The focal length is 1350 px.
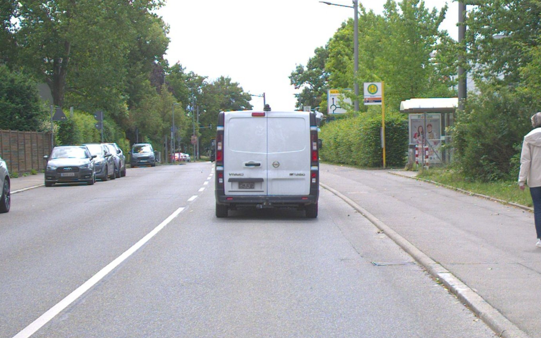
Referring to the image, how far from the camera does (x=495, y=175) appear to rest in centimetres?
3638

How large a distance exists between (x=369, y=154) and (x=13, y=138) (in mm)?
16601

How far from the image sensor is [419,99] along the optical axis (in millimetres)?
60015

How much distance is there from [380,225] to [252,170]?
95.6 inches

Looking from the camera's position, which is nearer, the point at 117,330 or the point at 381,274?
the point at 117,330

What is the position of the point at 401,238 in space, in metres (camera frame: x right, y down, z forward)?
(1.90, 1.00, 19.59)

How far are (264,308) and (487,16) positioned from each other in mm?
24192

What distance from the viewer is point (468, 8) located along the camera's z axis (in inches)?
1503

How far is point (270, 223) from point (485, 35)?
56.3ft

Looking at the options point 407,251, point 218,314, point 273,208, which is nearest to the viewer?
point 218,314

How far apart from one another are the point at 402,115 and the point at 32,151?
52.7ft

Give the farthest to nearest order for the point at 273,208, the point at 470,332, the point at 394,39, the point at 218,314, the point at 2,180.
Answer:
the point at 394,39, the point at 2,180, the point at 273,208, the point at 218,314, the point at 470,332

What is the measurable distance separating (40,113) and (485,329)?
57.7 m

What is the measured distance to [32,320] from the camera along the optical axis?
11.1 meters

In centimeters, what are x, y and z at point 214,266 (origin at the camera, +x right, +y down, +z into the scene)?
(-63, 111, 1551)

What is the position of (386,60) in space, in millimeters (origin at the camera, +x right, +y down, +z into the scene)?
(5834, -5418, 67916)

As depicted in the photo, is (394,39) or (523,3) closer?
(523,3)

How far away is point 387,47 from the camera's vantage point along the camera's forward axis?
2690 inches

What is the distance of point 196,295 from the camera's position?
12772 millimetres

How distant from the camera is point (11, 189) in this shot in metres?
28.6

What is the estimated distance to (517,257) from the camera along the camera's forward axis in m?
16.1

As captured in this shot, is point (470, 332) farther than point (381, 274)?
No

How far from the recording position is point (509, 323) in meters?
10.6
